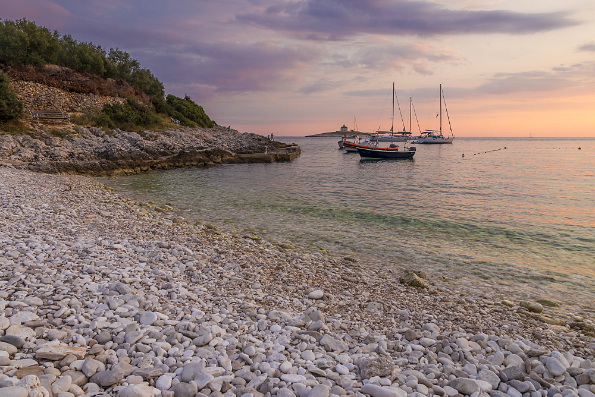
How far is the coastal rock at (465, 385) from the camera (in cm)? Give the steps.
Edge pixels: (448, 383), (480, 388)
True span ~ 36.2 cm
Span in pixels = sqrt((480 - 448)**2 + (388 - 383)**2) = 32 px
Focal length ~ 330 px
Distance from the camera = focal length * true span / span in pixels = 330 * 36.2 / 32 = 373.3 cm
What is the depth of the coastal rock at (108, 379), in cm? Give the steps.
Edge pixels: (90, 381), (123, 374)
True span ~ 33.2 cm
Span in pixels = sqrt((123 - 90)**2 + (381 - 374)**2) = 34 px
Distance from the camera = focal length * true span / span in pixels = 330 * 33.2 / 34 = 322.2 cm
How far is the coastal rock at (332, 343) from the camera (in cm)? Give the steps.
Edge pixels: (320, 339), (344, 351)
True span ~ 35.7 cm
Span in pixels = sqrt((344 - 320)**2 + (351 - 339)**2) = 27 px
Distance from the camera = focal length * true span / span in pixels = 330 * 35.7 / 27 = 436.3 cm
